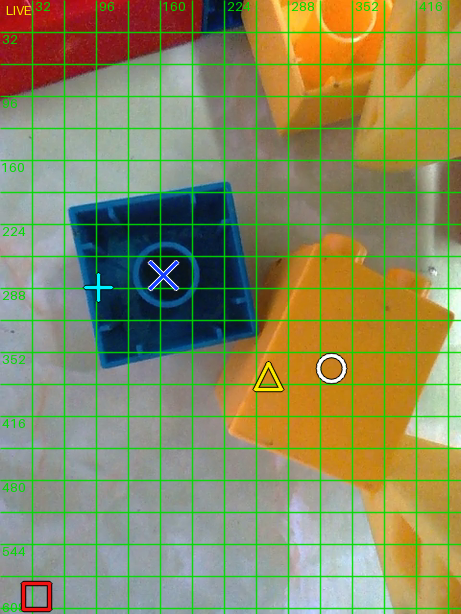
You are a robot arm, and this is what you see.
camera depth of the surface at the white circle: 6 cm
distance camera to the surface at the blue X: 9 cm
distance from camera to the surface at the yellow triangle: 6 cm
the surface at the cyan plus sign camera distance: 8 cm
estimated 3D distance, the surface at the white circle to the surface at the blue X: 5 cm
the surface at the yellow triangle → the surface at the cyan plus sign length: 4 cm
